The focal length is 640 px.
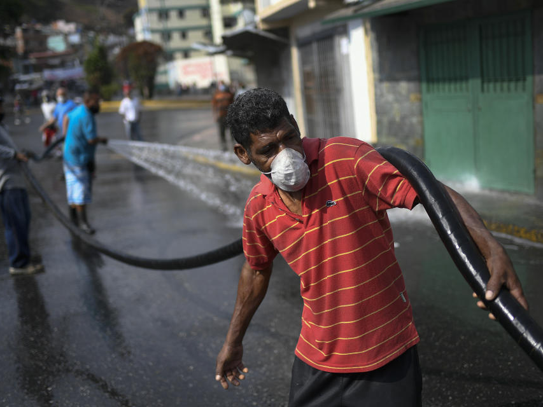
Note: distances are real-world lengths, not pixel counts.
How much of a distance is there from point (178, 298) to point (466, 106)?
5439mm

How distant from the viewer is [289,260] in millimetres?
2265

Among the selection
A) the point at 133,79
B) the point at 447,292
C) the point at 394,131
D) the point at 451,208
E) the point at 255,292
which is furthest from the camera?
the point at 133,79

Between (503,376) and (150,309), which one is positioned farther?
(150,309)

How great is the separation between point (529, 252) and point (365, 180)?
470 centimetres

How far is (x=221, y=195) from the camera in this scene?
10.9 m

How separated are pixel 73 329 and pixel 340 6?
30.3 ft

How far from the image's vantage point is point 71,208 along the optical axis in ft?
27.6

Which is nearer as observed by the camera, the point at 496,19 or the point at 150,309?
the point at 150,309

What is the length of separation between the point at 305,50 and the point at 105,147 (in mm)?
7969

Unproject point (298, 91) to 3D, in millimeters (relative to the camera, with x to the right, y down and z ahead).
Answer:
(683, -2855, 16451)

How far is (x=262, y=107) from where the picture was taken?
207 centimetres

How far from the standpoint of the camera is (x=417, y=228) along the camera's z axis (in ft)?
24.4

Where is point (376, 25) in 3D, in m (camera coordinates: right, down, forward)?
(1.73, -2.93, 10.57)

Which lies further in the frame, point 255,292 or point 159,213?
point 159,213

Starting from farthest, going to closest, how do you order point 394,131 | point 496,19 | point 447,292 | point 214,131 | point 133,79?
point 133,79 > point 214,131 > point 394,131 > point 496,19 > point 447,292

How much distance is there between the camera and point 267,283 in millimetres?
2619

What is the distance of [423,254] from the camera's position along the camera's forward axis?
6405 mm

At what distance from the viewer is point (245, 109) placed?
6.90ft

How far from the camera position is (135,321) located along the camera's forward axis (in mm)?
5250

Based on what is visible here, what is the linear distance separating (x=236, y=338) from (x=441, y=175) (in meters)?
7.95

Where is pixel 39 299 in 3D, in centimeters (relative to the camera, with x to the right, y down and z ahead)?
(-214, 89, 596)

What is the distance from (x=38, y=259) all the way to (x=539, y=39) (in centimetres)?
642
